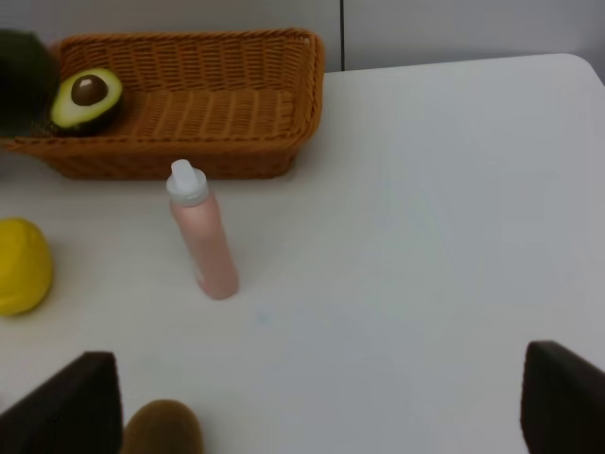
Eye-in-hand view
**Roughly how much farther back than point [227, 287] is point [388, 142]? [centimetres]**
12.4

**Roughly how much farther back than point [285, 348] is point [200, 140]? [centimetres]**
8.9

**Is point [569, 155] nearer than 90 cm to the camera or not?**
Yes.

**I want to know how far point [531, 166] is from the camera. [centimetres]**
53.3

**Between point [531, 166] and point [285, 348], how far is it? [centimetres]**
29.0

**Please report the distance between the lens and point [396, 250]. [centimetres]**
48.1

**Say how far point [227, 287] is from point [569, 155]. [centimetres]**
34.2

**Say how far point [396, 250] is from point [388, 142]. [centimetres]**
14.3

